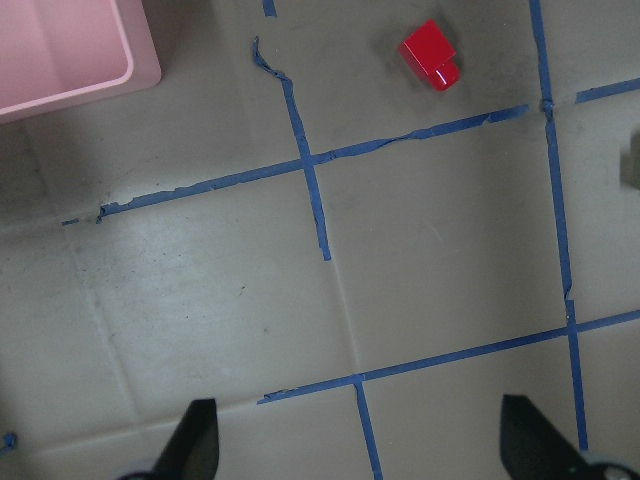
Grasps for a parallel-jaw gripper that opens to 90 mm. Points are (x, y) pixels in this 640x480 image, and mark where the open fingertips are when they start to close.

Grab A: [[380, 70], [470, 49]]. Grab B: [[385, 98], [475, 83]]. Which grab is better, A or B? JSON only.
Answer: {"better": "A", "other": "slips"}

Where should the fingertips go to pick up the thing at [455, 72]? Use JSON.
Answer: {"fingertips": [[407, 80], [453, 41]]}

